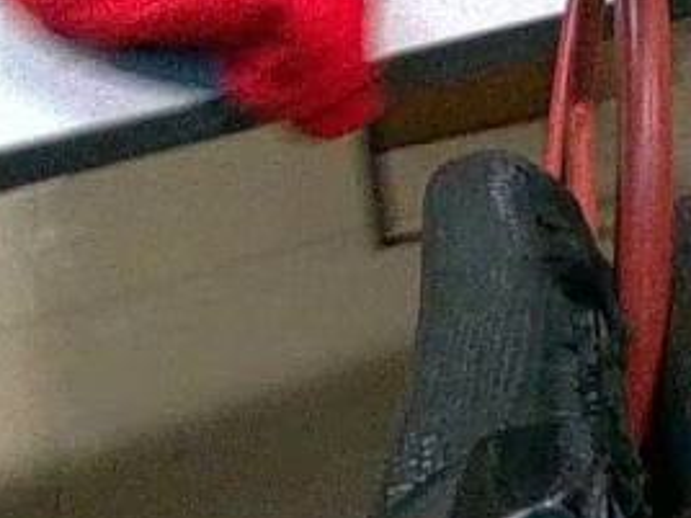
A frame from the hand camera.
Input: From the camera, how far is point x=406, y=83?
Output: 36.2 cm.
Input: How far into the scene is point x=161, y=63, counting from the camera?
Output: 36.1 cm.
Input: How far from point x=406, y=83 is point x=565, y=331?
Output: 30.2 cm.
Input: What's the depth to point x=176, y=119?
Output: 34.7 cm.
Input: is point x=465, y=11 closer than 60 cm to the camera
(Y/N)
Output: Y.
